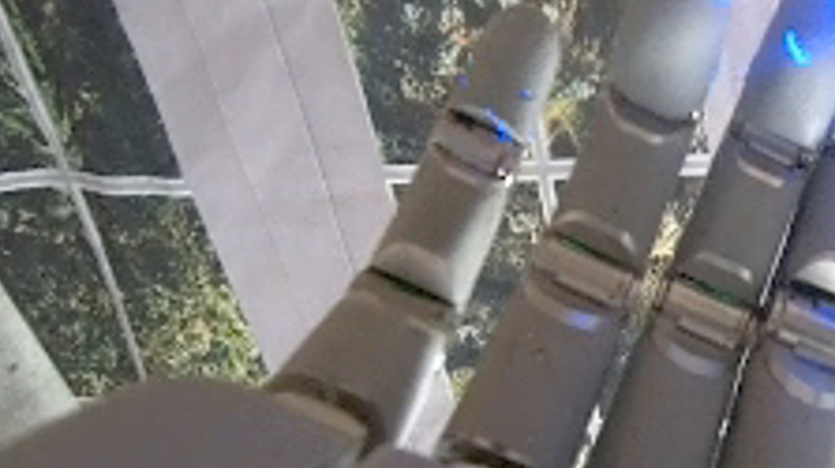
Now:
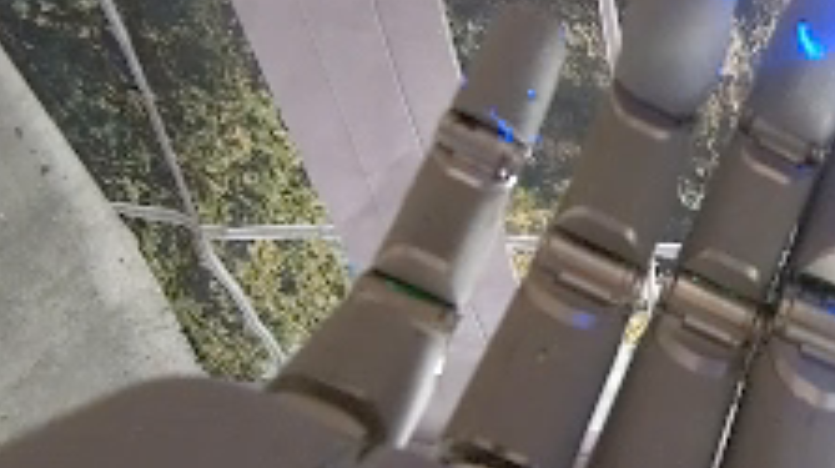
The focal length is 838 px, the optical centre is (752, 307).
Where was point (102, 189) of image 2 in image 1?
[68, 384]
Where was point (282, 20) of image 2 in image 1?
[243, 220]
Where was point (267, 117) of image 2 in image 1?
[227, 311]
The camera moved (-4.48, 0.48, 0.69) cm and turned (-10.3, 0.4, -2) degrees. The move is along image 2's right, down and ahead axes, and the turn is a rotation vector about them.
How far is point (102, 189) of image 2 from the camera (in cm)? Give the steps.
Match in image 1: (68, 384)
Lens distortion: small
With the camera's turn undone = (68, 384) rotated by (10.3, -0.4, 2) degrees = (57, 209)
Parallax in x = 57 - 102 = -45 px
Pixels from centre = 57 - 752 = -695 px
Depth = (focal length · move right - pixels from centre · move ahead) / parallax = (838 · (-4.48) - (-695) · 0.69) / (-45) = (-3754.24 - (-479.55)) / (-45) = -3274.69 / (-45) = 72.8 cm
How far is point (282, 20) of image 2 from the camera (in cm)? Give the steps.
Match in image 1: (243, 220)
Lens distortion: small, but non-square pixels can throw off triangulation
Depth by eye ≈ 57.5 cm
